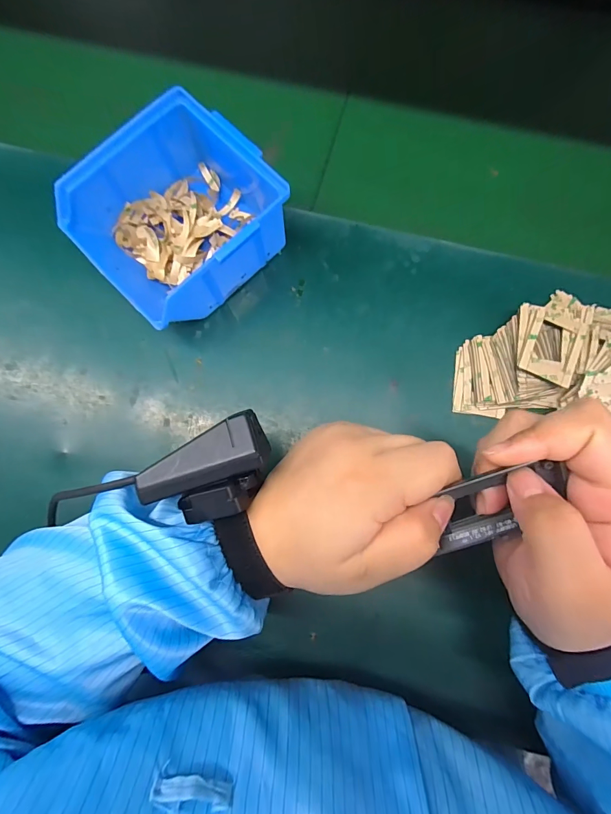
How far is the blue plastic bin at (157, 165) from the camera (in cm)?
29.0
